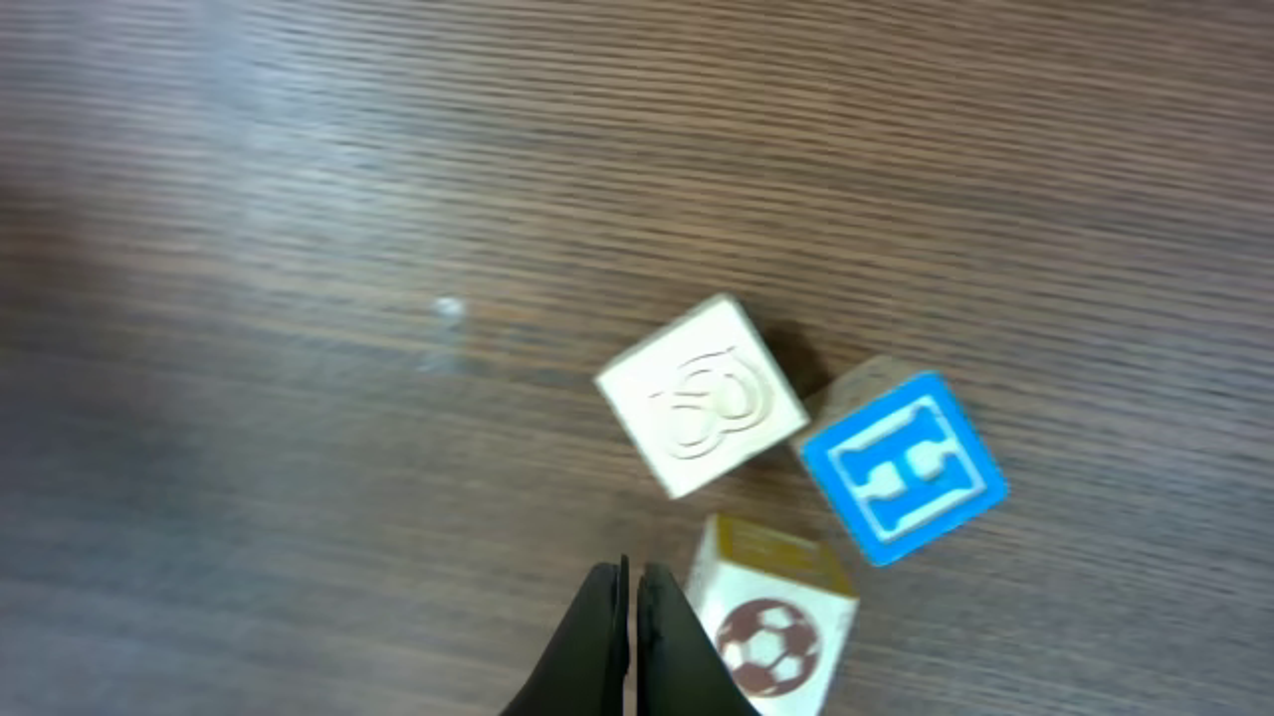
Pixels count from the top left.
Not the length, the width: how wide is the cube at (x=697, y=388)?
3 cm
